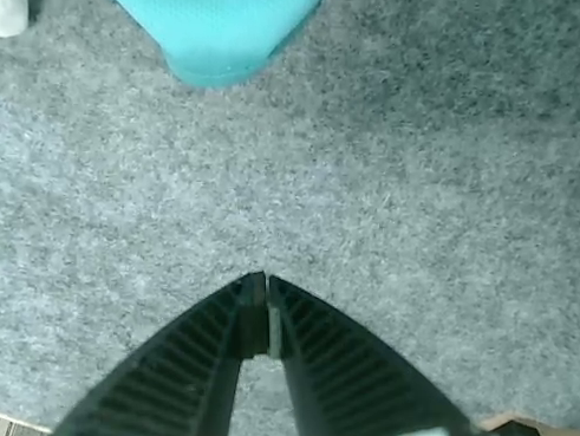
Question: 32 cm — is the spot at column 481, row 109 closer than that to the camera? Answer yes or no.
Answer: yes

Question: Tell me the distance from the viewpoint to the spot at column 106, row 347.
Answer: approximately 21.0 cm

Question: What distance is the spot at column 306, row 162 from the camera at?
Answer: approximately 17.8 cm

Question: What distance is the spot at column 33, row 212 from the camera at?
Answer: approximately 18.6 cm

